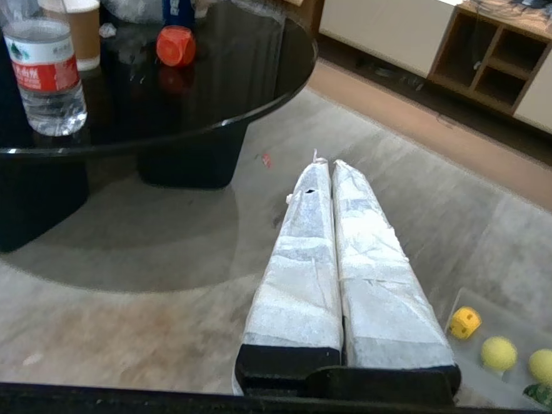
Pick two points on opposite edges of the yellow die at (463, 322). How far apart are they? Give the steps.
Physical size ≈ 7.1 cm
Endpoints: (452, 334), (475, 311)
Apparent size = √((475 - 452)² + (334 - 311)²) = 33 px
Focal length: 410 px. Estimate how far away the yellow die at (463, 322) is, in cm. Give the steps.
Distance = focal length × physical size / apparent size = 410 × 7.1 / 33 = 88.2 cm
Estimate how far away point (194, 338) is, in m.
0.80
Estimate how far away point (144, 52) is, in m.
0.72
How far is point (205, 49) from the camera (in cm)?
76.6
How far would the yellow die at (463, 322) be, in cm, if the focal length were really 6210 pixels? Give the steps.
Distance = focal length × physical size / apparent size = 6210 × 7.1 / 33 = 1336.1 cm
